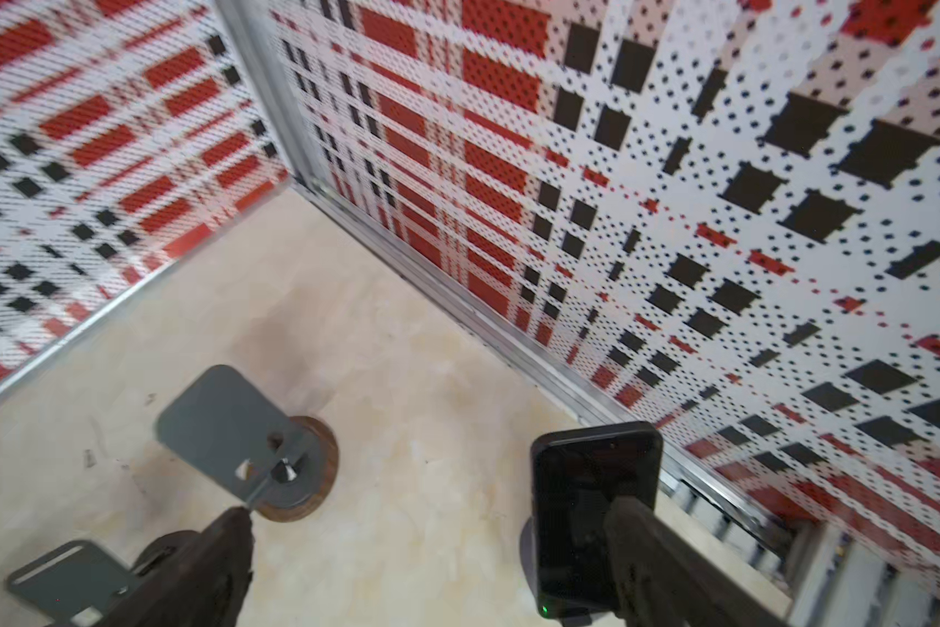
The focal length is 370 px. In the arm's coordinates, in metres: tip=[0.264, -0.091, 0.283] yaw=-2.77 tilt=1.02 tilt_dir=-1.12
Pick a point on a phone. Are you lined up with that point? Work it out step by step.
Phone: pixel (599, 464)
Where the gripper would land if lowered straight down: (469, 556)
Offset right in the image ~ 0.079 m
Offset up in the image ~ 0.037 m
Image right, in the arm's axes = (cos(yaw), sin(yaw)) = (cos(-2.77), sin(-2.77)) = (-0.932, -0.363)
Image up, in the arm's axes = (-sin(yaw), cos(yaw)) = (0.363, -0.932)
Move = offset right * image right + offset up * image up = 0.079 * (-0.932, -0.363) + 0.037 * (0.363, -0.932) = (-0.060, -0.063) m
Goal = tip + move = (0.264, -0.091) + (-0.060, -0.063) = (0.204, -0.154) m
Distance to move = sqrt((-0.060)**2 + (-0.063)**2) = 0.087 m
Lined up (within 0.02 m)? 0.087 >= 0.02, so no
